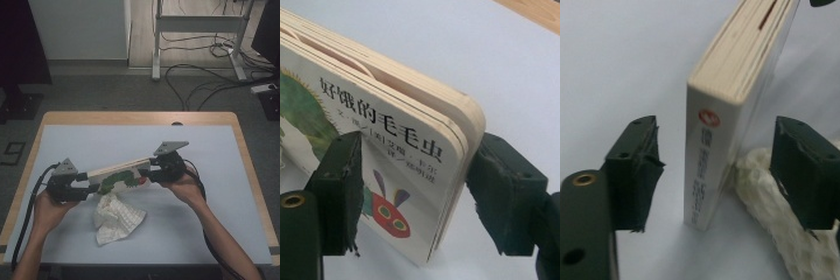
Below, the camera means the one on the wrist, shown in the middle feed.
[request] For the log: distance between point column 369, row 97 and the pale desk near column 555, row 93?
[reply] 0.239 m.
[request] Which is nearer to us in this shot, point column 419, row 114 or the pale desk near column 555, row 93?
[reply] Point column 419, row 114.
[request] the depth at the board book near column 331, row 104?
[reply] 0.092 m.
